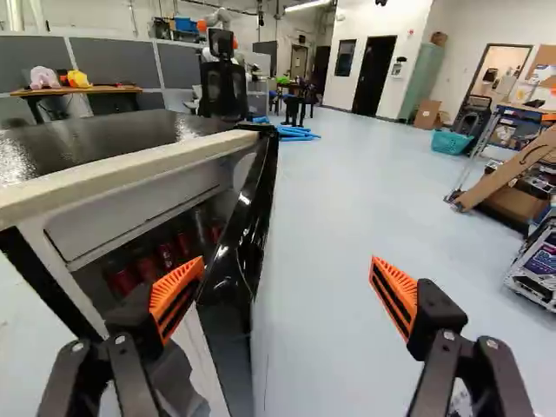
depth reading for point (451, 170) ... 2.8 metres
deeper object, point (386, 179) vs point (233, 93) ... Point (386, 179)
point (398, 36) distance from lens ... 4.8 metres
